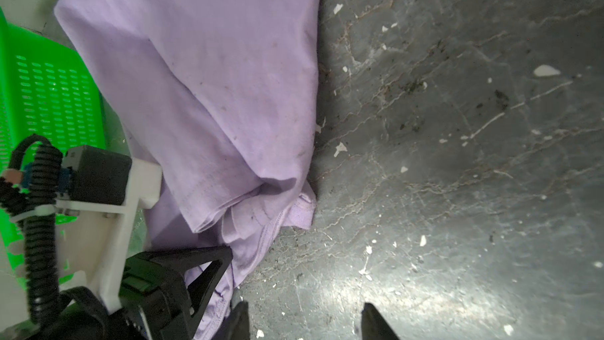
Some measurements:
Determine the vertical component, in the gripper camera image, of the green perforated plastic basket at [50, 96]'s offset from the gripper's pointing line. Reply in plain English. From the hand camera's perspective, the green perforated plastic basket is offset from the gripper centerline by 2.1 inches up.
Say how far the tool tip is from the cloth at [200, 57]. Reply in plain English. The distance separating the cloth from the fingertips is 7.1 inches.
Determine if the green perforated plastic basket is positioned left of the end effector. yep
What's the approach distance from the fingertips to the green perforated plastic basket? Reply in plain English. The axial distance from the jaws to the green perforated plastic basket is 9.8 inches.
